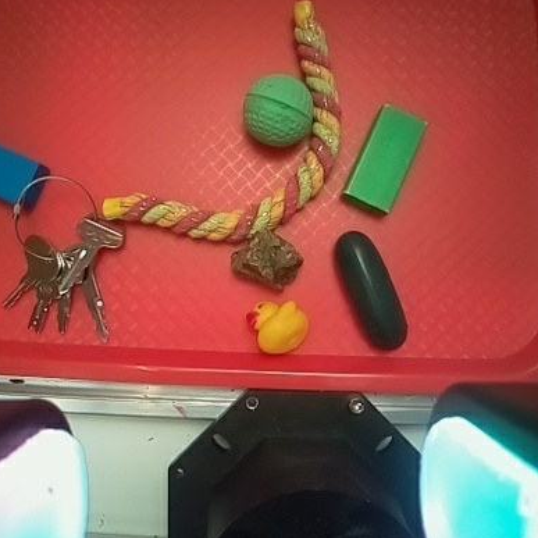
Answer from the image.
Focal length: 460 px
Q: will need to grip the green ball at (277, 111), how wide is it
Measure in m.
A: Around 0.039 meters.
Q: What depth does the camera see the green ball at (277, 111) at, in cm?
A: Around 25.5 centimeters.
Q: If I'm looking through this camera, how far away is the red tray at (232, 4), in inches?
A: Around 11.5 inches.
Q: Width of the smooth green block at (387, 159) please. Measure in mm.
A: Around 30 millimeters.
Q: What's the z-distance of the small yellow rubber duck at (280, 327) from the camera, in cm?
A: Around 26.4 centimeters.
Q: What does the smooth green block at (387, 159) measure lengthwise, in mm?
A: Around 64 millimeters.
